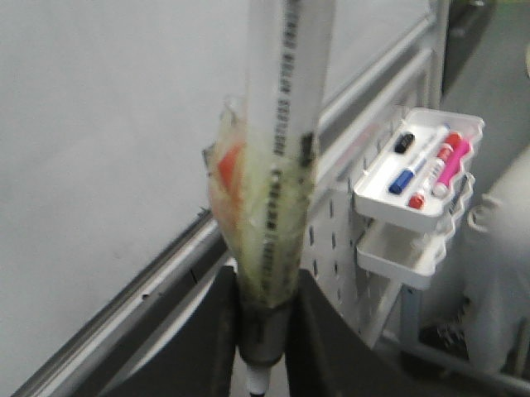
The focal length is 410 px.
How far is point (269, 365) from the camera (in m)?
0.104
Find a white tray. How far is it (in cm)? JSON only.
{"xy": [383, 206], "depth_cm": 40.5}
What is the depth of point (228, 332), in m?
0.081
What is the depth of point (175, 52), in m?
0.178
